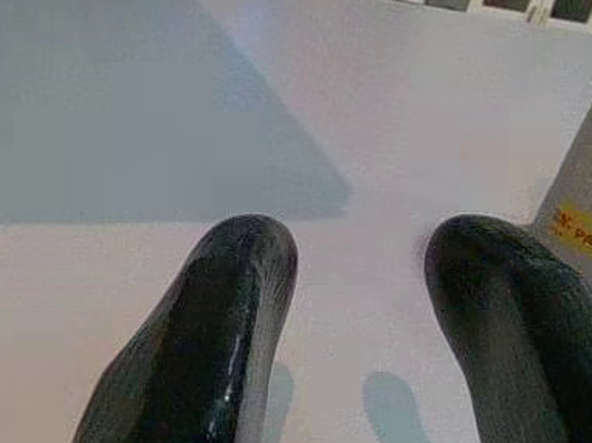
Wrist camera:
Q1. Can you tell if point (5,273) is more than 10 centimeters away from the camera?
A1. Yes.

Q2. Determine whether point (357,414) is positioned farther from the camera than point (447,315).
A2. Yes.

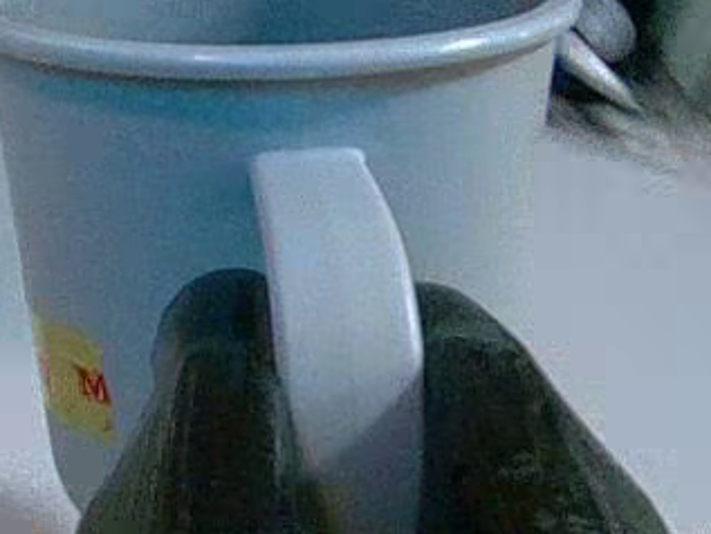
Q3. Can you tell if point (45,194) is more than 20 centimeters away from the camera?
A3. No.

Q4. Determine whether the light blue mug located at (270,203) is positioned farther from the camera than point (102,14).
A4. No.

